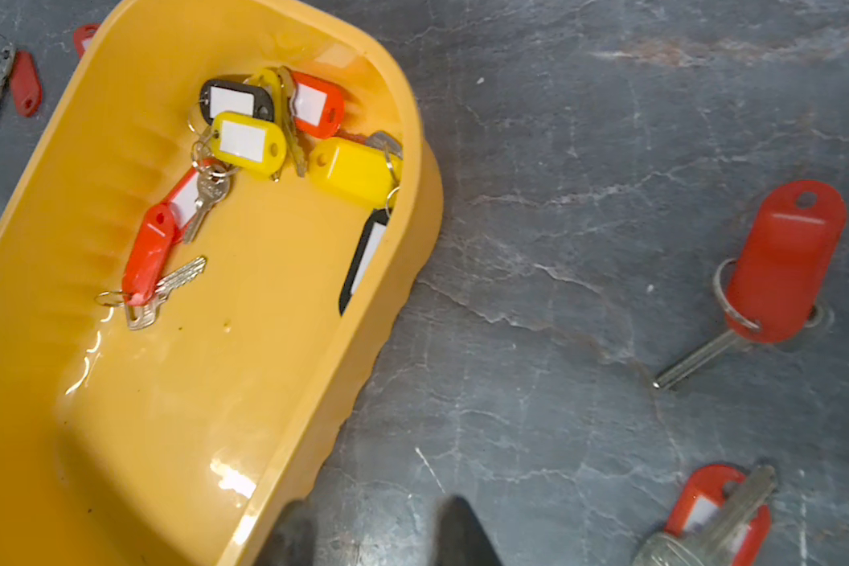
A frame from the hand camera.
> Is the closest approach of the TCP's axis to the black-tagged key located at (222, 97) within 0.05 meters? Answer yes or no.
no
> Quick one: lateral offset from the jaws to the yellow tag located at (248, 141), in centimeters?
Best guess: 5.9 centimeters to the left.
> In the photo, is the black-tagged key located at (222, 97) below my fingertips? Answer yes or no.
No.
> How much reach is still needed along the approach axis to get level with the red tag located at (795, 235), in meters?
Around 0.077 meters to go.
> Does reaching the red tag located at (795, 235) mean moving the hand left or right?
Right, no doubt.
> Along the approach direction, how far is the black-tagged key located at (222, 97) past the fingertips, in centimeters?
Approximately 18.4 centimeters.
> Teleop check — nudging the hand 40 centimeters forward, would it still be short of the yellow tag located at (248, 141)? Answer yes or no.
no
